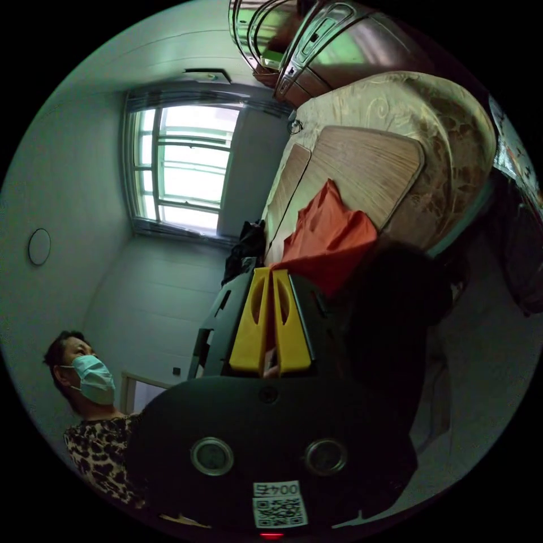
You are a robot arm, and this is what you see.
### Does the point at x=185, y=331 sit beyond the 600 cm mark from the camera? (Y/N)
N

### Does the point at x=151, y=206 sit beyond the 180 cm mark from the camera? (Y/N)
Y

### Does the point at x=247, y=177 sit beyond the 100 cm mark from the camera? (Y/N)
Y

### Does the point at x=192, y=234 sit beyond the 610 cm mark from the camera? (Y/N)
N

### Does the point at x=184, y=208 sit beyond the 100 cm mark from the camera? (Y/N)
Y

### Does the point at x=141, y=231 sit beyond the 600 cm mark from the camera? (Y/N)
N

